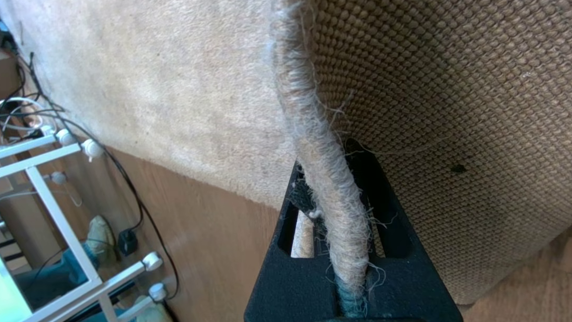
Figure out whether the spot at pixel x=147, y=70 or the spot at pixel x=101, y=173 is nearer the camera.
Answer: spot at pixel x=147, y=70
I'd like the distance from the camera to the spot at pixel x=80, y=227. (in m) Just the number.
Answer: 1.603
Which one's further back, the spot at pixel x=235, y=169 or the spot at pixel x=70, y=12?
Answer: spot at pixel x=70, y=12
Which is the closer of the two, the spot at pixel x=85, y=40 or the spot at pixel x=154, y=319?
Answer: spot at pixel x=85, y=40
